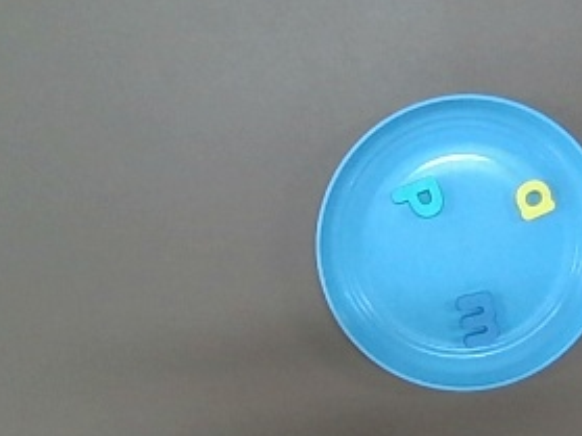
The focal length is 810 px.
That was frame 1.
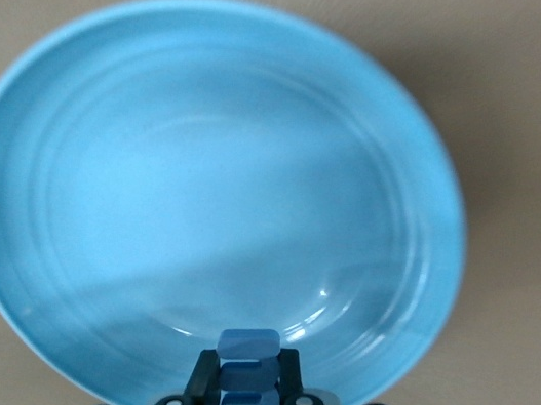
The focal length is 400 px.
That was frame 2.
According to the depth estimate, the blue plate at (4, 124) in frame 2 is 14.4 cm from the camera.
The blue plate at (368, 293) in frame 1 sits 54.3 cm from the camera.
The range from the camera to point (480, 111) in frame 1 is 51.9 cm.
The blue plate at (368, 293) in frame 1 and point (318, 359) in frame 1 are 6.3 cm apart.
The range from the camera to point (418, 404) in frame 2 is 21.7 cm.
